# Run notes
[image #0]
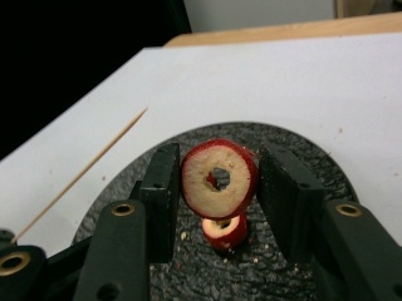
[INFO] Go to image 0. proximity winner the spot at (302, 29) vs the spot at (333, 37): the spot at (333, 37)
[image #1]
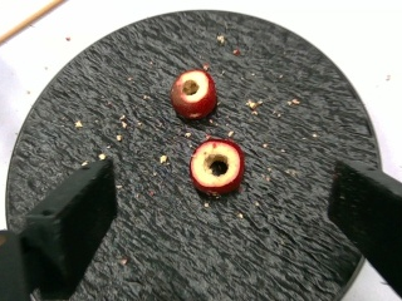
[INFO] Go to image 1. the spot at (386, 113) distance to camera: 17.0 cm
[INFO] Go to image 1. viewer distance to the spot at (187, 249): 14.6 cm
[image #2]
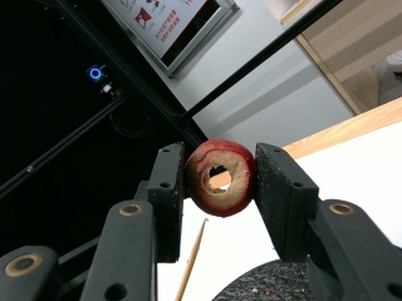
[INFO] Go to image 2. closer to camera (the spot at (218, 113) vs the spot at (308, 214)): the spot at (308, 214)
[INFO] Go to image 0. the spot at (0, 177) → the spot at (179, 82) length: 31.4 cm
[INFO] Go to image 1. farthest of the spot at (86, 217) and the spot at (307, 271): the spot at (307, 271)
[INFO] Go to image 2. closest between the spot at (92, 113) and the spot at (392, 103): the spot at (392, 103)
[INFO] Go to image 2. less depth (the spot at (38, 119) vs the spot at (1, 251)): the spot at (1, 251)
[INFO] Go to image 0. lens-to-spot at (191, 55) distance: 48.1 cm
